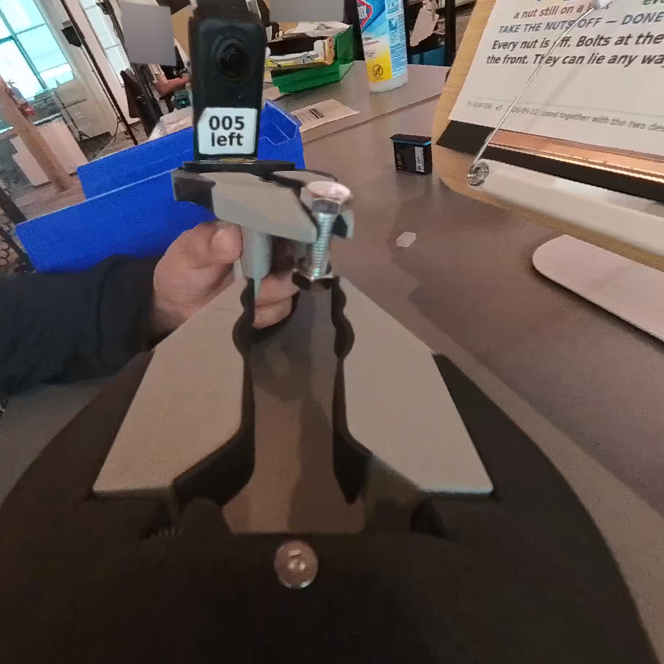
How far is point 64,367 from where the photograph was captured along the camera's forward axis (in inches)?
10.62

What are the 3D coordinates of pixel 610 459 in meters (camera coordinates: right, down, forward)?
(0.117, 0.054, 0.174)

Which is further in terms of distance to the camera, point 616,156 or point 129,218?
point 129,218

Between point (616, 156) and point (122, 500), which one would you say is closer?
point (122, 500)

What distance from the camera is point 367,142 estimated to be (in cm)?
55.6

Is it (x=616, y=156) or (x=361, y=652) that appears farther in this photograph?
(x=616, y=156)

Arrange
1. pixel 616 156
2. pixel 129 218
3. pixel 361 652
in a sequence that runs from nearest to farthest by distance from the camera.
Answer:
1. pixel 361 652
2. pixel 616 156
3. pixel 129 218

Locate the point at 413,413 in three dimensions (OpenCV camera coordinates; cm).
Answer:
(1.6, 1.7, 8.1)

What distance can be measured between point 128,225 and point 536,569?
0.379 m

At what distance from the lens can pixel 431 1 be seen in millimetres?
4065

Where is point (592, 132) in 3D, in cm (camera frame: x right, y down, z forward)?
(10.8, -8.6, 16.4)

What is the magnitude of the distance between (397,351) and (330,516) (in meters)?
0.114

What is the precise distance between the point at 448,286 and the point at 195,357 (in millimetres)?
225

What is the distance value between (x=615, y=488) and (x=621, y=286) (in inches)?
5.18

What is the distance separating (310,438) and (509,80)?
0.721 feet

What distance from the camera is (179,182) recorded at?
176mm

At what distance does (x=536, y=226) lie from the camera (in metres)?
0.309

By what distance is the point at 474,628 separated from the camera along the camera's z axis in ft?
0.159

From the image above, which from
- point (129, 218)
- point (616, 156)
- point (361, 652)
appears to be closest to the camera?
point (361, 652)

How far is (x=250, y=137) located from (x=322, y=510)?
9.33 inches

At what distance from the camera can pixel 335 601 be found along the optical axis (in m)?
0.049

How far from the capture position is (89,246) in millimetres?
327

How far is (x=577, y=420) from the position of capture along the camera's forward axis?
189mm
